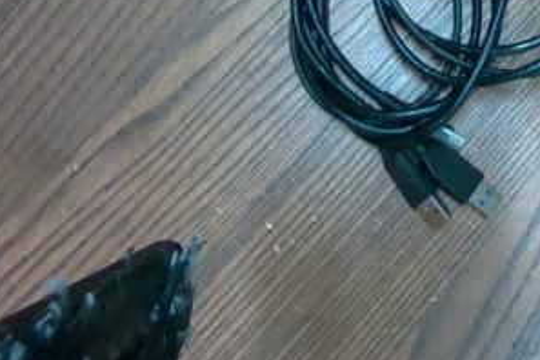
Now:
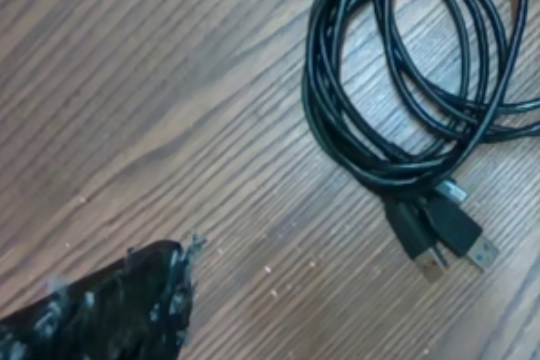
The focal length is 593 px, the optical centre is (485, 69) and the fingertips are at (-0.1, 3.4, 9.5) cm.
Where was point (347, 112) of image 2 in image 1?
[338, 64]
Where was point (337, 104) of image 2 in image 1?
[327, 56]
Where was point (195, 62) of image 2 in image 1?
[179, 22]
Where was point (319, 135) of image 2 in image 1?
[310, 88]
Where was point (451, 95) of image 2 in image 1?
[445, 40]
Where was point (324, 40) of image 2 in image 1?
out of view
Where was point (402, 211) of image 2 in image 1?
[401, 160]
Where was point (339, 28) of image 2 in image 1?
out of view
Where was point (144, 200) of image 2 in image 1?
[138, 165]
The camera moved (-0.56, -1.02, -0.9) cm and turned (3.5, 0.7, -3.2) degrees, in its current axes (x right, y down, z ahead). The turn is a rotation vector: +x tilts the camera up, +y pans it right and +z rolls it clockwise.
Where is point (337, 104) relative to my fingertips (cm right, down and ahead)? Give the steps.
In image 1: (327, 56)
Lens distortion: small
Without the rotation = (327, 56) rotated by (-3.5, -0.7, 3.2) degrees = (319, 83)
Shift in y = 83 - 104 = -21 px
Pixels from centre = 83 - 69 = 14 px
Depth = (focal length * move down - pixels from centre * move ahead) / shift = (593 * (-1.02) - 14 * (-0.9)) / (-21) = (-604.86 - (-12.6)) / (-21) = -592.26 / (-21) = 28.2 cm
Right of the camera = (x - centre x) * depth / focal length = (337 - 485) * 28.2 / 593 = -7.0 cm
Down from the camera = (y - centre y) * depth / focal length = (104 - 69) * 28.2 / 593 = 1.7 cm
From the fingertips = (right, down, depth) - fingertips = (-7.0, 1.7, 28.2) - (-0.1, 3.4, 9.5) = (-6.9, -1.7, 18.7) cm
Between the fingers? no
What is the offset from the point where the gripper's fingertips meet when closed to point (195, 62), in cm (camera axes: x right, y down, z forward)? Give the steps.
In image 1: (179, 22)
Lens distortion: small
Without the rotation = (179, 22) rotated by (-3.5, -0.7, 3.2) degrees = (173, 41)
Shift in x = 173 - 195 = -22 px
Pixels from centre = 173 - 485 = -312 px
Depth = (focal length * move right - pixels from centre * move ahead) / shift = (593 * (-0.56) - (-312) * (-0.9)) / (-22) = (-332.08 - 280.8) / (-22) = -612.88 / (-22) = 27.9 cm
Right of the camera ≈ -13.8 cm
Down from the camera ≈ -0.3 cm
From the fingertips = (right, down, depth) - fingertips = (-13.8, -0.3, 27.9) - (-0.1, 3.4, 9.5) = (-13.7, -3.7, 18.4) cm
Between the fingers? no
